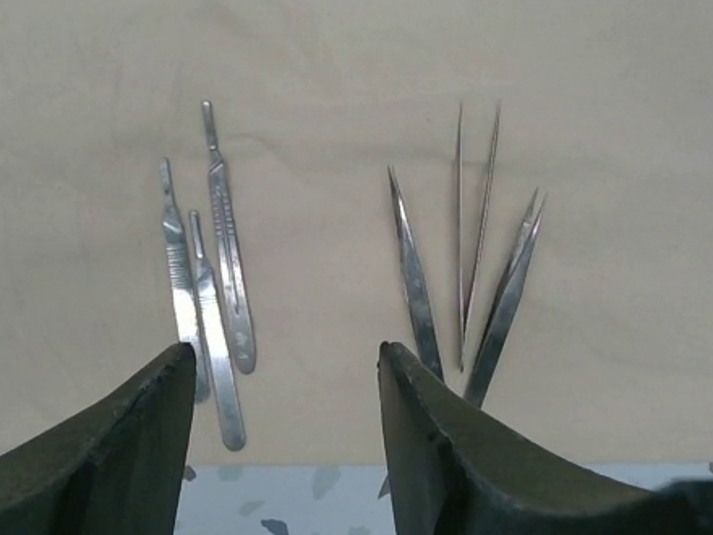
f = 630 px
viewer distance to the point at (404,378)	11.7 centimetres
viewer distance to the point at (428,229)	31.2 centimetres
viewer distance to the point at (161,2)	29.0 centimetres
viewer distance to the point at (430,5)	29.5 centimetres
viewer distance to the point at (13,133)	29.8 centimetres
